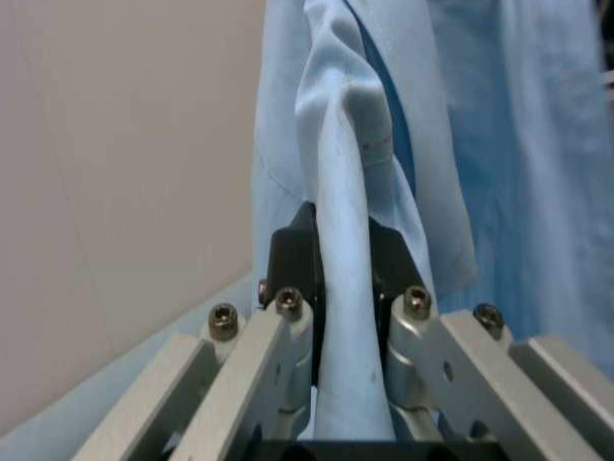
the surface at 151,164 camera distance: 0.670m
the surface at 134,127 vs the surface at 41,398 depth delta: 0.114m
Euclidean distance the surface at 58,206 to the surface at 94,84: 0.183m
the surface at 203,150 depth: 0.748m
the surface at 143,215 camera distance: 0.658m
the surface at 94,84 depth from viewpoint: 0.600m
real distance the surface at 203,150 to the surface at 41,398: 0.460m
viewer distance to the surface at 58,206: 0.561m
